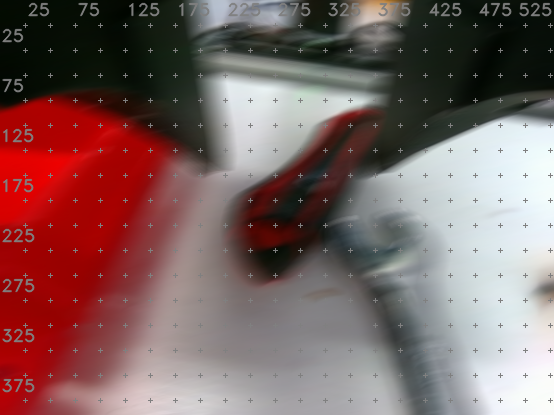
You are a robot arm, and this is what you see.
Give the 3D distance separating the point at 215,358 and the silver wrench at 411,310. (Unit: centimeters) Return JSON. {"answer_cm": 7.2}
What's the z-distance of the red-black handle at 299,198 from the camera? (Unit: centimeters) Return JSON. {"answer_cm": 15.0}
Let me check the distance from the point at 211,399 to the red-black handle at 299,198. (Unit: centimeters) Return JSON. {"answer_cm": 8.3}
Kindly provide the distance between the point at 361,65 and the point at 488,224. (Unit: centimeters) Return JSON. {"answer_cm": 21.7}
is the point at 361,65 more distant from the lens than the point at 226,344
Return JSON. {"answer": true}
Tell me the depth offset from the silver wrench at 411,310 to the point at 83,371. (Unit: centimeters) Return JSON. {"answer_cm": -2.0}
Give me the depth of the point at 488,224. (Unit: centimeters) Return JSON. {"answer_cm": 17.7}
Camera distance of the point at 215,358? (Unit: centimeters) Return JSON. {"answer_cm": 11.3}
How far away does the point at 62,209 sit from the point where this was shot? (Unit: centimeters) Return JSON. {"answer_cm": 9.7}
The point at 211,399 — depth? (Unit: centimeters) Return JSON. {"answer_cm": 10.3}
